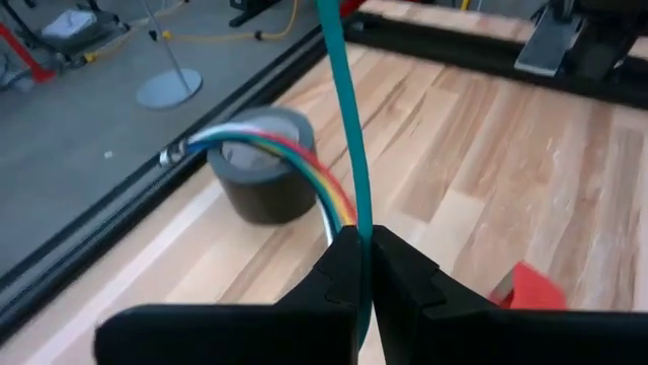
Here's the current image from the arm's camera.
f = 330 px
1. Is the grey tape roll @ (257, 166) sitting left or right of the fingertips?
left
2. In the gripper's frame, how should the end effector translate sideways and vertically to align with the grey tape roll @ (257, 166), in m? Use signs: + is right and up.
-0.075, -0.032
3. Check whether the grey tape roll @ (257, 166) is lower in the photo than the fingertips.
no
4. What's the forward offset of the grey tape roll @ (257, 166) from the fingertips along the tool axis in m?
0.196
